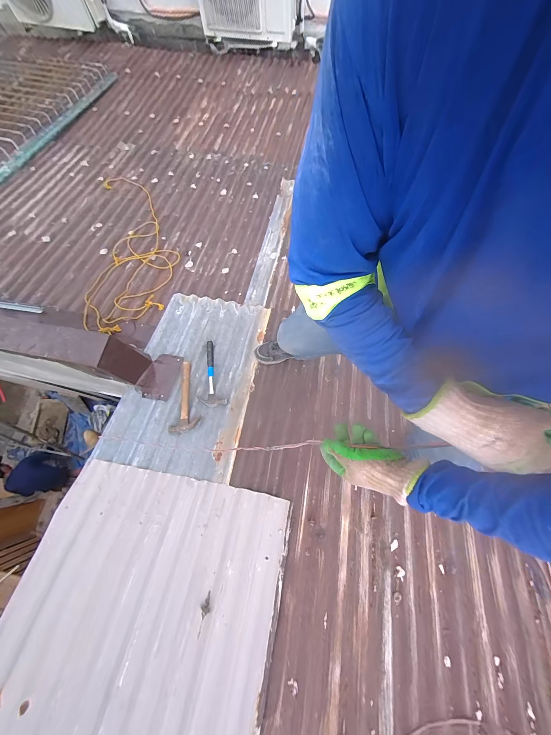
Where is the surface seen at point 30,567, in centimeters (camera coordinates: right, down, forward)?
(-79.2, 64.6, 87.8)

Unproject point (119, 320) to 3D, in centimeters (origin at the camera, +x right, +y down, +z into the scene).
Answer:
(-79.6, -23.7, 138.5)

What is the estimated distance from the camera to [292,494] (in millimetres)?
1047

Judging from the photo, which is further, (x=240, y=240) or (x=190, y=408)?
(x=240, y=240)

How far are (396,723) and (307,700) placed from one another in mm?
249

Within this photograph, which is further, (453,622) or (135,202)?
(135,202)

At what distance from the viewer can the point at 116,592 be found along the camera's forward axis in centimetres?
88.8

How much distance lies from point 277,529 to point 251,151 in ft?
8.909

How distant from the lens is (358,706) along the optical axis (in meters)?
0.781

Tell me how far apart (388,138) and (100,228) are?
7.213 ft

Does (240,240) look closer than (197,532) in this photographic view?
No

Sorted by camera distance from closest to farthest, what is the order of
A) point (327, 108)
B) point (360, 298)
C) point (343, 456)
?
point (327, 108), point (360, 298), point (343, 456)

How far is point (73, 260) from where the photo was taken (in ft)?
5.416

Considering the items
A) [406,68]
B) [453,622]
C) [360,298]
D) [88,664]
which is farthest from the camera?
[453,622]

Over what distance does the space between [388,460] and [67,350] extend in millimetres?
1140

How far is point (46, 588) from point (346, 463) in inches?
42.75

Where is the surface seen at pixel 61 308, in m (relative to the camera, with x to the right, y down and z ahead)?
(-1.156, -0.317, 1.472)

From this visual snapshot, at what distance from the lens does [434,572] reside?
37.40 inches

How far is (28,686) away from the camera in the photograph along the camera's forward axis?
2.539 ft

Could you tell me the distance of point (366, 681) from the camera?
2.652ft

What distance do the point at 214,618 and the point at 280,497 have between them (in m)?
0.403

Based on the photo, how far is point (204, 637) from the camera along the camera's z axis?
82.6 centimetres

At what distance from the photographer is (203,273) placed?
1650mm
